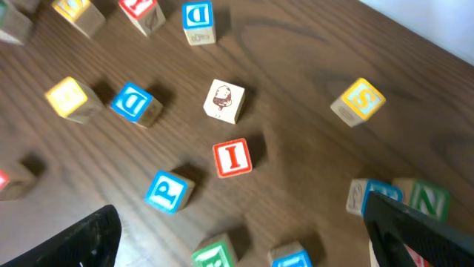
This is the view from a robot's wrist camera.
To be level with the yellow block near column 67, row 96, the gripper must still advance 15 cm.
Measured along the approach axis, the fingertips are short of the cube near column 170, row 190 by 10 cm.
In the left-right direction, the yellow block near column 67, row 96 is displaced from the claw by 16 cm to the left.
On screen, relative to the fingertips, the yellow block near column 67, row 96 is higher.
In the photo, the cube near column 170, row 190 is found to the left of the gripper.
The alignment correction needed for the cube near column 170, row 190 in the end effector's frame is 6 cm to the left and 6 cm down.
